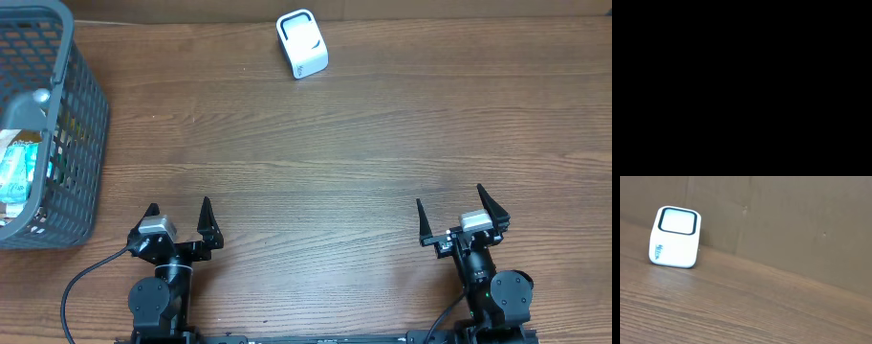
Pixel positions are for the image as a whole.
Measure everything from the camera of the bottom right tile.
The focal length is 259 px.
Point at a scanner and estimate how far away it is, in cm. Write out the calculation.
Position in the image: (675, 237)
Edge pixels: (651, 233), (699, 239)
Span in the image = sqrt((699 - 651)^2 + (239 - 233)^2) = 48 px
Actual span ≈ 8.9 cm
Depth = focal length * actual span / span in the image = 259 * 8.9 / 48 = 48.0 cm
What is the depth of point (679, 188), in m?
0.618
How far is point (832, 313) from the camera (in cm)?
51.3
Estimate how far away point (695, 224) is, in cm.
54.2
